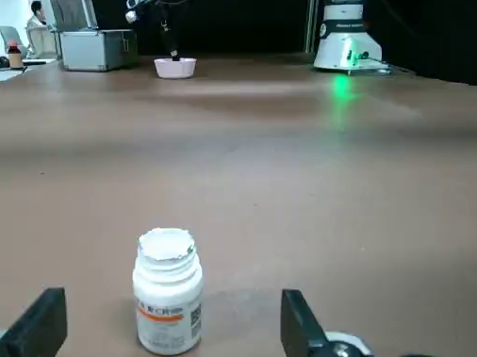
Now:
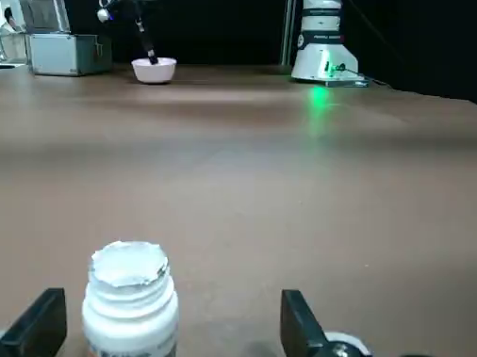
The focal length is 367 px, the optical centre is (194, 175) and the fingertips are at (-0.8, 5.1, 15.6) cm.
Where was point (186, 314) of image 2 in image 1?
[208, 285]
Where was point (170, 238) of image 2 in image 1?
[194, 228]
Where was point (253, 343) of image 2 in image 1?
[263, 309]
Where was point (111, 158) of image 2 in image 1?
[139, 154]
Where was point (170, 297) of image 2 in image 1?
[196, 269]
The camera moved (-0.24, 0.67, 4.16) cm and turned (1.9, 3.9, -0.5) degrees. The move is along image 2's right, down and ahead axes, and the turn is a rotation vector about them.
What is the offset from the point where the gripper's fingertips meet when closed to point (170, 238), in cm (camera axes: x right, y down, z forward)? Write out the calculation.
Same point in image 1: (194, 228)
Lens distortion: small
With the camera's turn undone = (194, 228) rotated by (-1.9, -3.9, 0.5) degrees = (168, 241)
Shift in y = 241 − 238 = 3 px, too small to triangulate
Estimated depth ≈ 24.4 cm
Right of the camera = (x − centre x) × depth / focal length = (170 − 194) × 24.4 / 367 = -1.6 cm
Down from the camera = (y − centre y) × depth / focal length = (238 − 175) × 24.4 / 367 = 4.2 cm
Offset = (right, down, depth) − fingertips = (-1.6, 4.2, 24.4) − (-0.8, 5.1, 15.6) = (-0.8, -0.9, 8.8) cm
Would the fingertips close on that exact spot? no
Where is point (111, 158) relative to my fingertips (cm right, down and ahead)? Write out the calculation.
Same point in image 1: (139, 154)
Lens distortion: small
With the camera's turn undone = (139, 154) rotated by (-1.9, -3.9, 0.5) degrees = (113, 165)
Shift in y = 165 − 158 = 7 px, too small to triangulate
Estimated depth ≈ 39.4 cm
Right of the camera = (x − centre x) × depth / focal length = (111 − 194) × 39.4 / 367 = -8.9 cm
Down from the camera = (y − centre y) × depth / focal length = (158 − 175) × 39.4 / 367 = -1.8 cm
Offset = (right, down, depth) − fingertips = (-8.9, -1.8, 39.4) − (-0.8, 5.1, 15.6) = (-8.1, -6.9, 23.8) cm
Would the fingertips close on that exact spot? no
